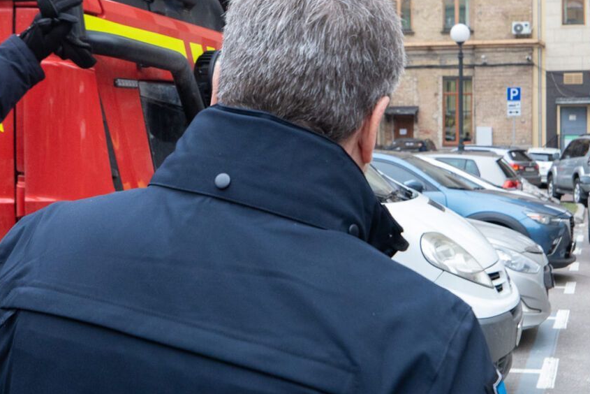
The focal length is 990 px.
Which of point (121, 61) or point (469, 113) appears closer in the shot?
point (121, 61)

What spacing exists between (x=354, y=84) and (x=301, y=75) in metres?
0.08

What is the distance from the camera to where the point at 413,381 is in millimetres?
1188

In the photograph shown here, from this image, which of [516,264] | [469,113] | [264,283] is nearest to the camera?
[264,283]

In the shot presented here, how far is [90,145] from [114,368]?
5.34 ft

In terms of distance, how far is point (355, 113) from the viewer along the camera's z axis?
138 centimetres

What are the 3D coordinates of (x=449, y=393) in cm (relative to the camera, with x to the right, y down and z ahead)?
(19, 24, 120)

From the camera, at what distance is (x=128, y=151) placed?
2.94 m

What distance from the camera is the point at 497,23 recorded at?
33.9 metres

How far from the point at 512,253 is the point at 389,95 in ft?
21.4

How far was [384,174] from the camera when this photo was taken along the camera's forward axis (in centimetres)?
982

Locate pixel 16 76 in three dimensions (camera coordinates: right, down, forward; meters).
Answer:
(-0.75, -0.33, 2.71)

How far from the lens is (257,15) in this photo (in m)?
1.38

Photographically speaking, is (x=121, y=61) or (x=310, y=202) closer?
(x=310, y=202)

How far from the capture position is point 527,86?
33.5 meters

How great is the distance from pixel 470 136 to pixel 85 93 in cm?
3311

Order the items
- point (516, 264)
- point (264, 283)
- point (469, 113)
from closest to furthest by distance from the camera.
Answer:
point (264, 283), point (516, 264), point (469, 113)

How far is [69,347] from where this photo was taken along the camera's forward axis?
1306mm

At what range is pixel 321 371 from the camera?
1.19 metres

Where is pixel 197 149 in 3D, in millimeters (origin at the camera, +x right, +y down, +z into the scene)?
(-129, -65, 1334)

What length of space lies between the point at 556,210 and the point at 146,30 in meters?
8.64

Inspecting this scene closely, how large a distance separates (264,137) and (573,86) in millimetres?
32971
